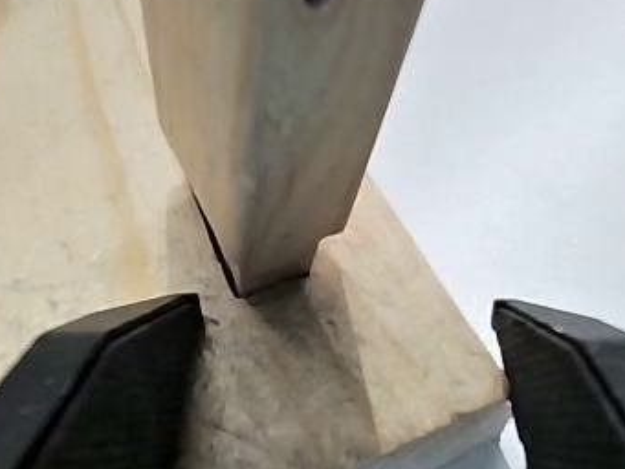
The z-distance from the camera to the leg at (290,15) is 5.5 centimetres.
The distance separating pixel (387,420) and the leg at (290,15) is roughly 6.4 centimetres.
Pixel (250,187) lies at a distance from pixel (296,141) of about 0.9 centimetres.
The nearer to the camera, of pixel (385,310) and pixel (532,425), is pixel (532,425).
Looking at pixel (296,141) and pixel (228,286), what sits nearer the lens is pixel (296,141).
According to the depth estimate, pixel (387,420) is 8.9 centimetres from the camera.
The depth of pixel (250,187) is 7.3 centimetres.
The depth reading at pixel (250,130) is 6.5 centimetres.
